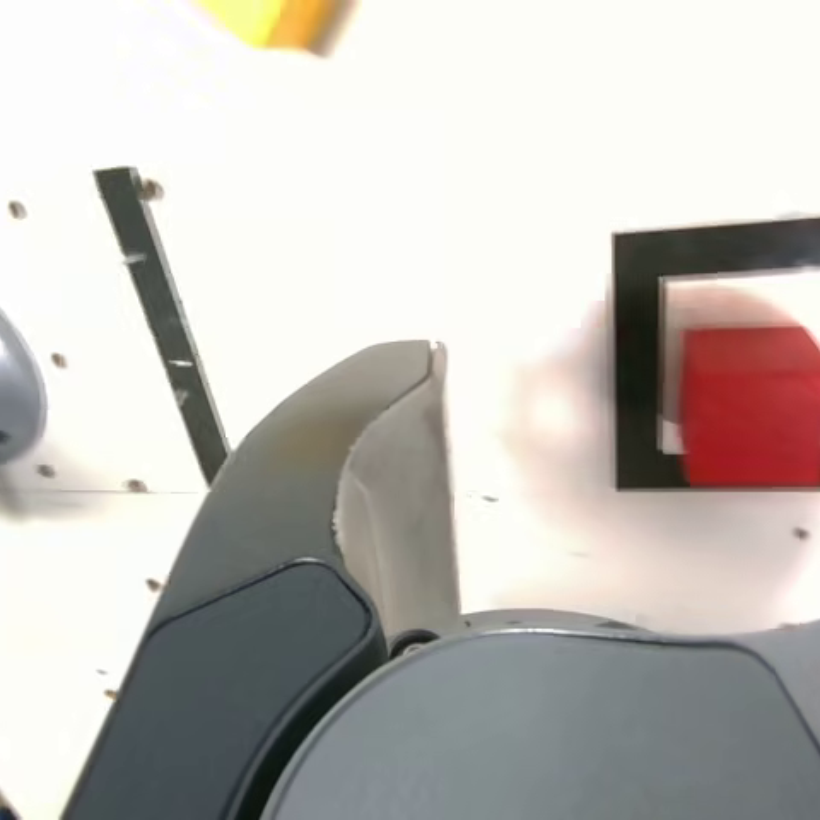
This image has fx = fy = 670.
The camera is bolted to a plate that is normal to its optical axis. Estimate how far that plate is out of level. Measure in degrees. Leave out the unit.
32

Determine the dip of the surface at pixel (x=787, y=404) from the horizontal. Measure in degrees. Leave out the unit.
3

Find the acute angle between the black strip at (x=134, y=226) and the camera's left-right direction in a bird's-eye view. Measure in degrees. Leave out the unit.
80

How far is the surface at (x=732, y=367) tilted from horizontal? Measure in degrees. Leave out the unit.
88

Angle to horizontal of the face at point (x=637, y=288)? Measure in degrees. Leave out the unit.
0

